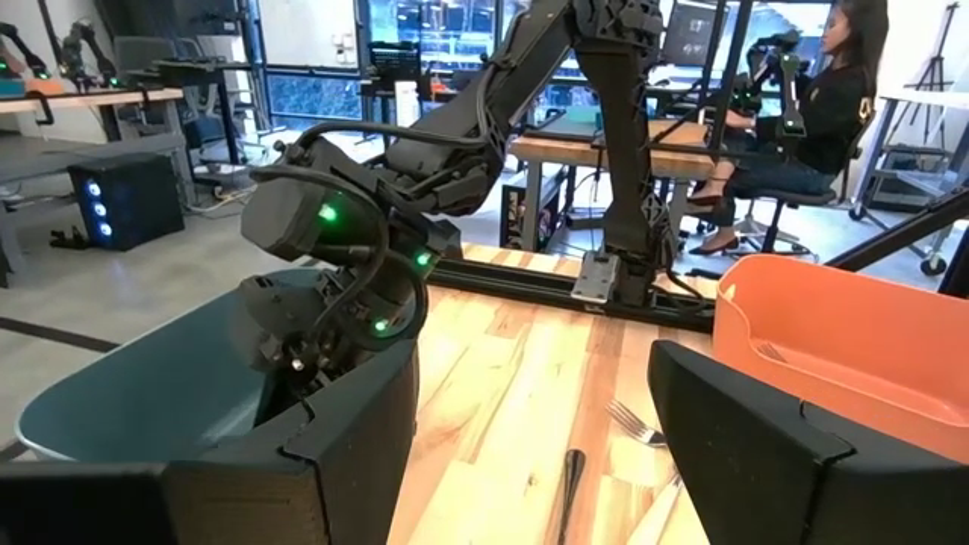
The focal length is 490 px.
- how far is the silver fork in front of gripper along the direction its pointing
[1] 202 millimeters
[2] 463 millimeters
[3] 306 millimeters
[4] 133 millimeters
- 3
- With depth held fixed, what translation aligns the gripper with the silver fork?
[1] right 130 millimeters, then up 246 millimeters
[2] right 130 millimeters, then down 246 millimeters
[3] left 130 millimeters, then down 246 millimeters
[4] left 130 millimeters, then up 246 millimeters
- 2
